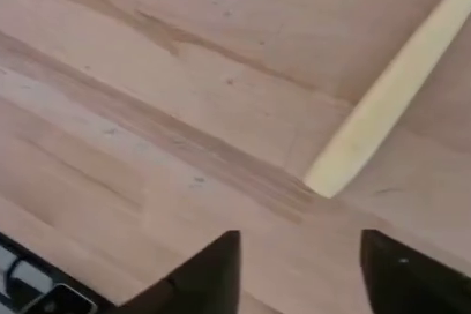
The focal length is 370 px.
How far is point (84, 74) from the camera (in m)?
0.227
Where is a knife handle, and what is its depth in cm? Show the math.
Location: (360, 134)
Opposite edges: (385, 69), (415, 92)
Span in the image = √((415 - 385)² + (92 - 69)²) = 38 px
Actual span ≈ 1.6 cm
Depth = focal length × actual span / span in the image = 370 × 1.6 / 38 = 15.6 cm
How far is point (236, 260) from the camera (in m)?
0.090
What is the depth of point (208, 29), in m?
0.185
